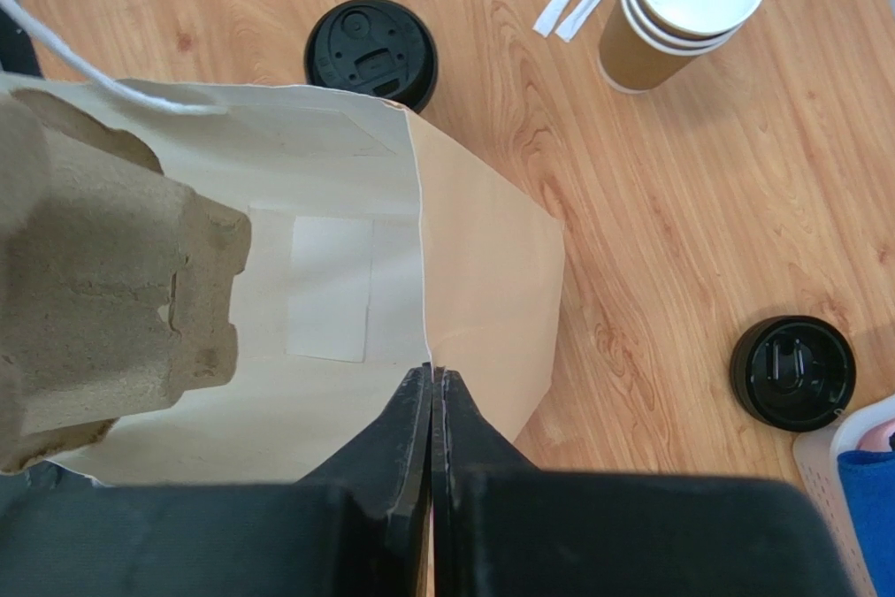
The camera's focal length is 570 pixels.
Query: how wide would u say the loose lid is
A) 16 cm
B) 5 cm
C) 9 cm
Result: C)
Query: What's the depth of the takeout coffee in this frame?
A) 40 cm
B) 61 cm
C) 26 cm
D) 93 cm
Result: A)
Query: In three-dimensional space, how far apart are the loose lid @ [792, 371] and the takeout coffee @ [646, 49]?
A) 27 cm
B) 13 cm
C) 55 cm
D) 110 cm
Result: A)
